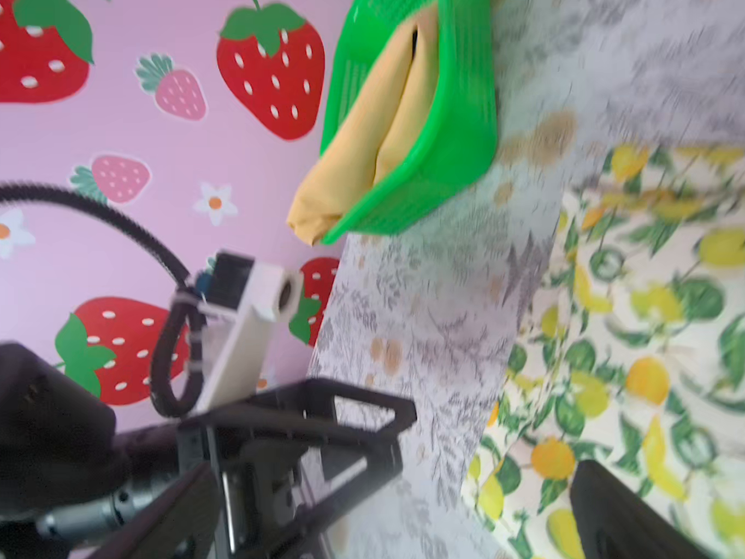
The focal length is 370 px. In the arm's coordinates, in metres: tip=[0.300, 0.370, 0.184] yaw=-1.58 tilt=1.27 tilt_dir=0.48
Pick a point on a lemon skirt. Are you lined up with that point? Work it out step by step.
Lemon skirt: at (730, 352)
Spot straight below the gripper: (670, 491)
Gap right in the picture ≈ 0.043 m
Gap up in the picture ≈ 0.048 m
Picture right, in the arm's axes = (cos(yaw), sin(yaw)) = (cos(-1.58), sin(-1.58)) = (-0.009, -1.000)
Picture up, in the arm's axes = (-sin(yaw), cos(yaw)) = (1.000, -0.009)
Move = gap right * picture right + gap up * picture up = 0.043 * (-0.009, -1.000) + 0.048 * (1.000, -0.009) = (0.048, -0.043) m
Goal = tip + move = (0.300, 0.370) + (0.048, -0.043) = (0.348, 0.327) m
Length of the move = sqrt(0.048^2 + (-0.043)^2) = 0.064 m
Lined up (within 0.02 m)? 0.064 >= 0.02, so no
